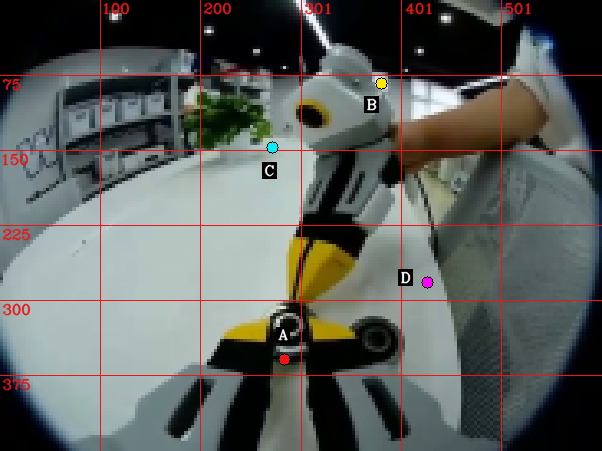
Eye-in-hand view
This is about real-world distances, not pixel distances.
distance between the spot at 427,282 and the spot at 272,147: 102cm
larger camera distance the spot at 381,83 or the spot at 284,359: The spot at 381,83
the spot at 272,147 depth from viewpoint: 102cm
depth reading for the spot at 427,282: 17cm
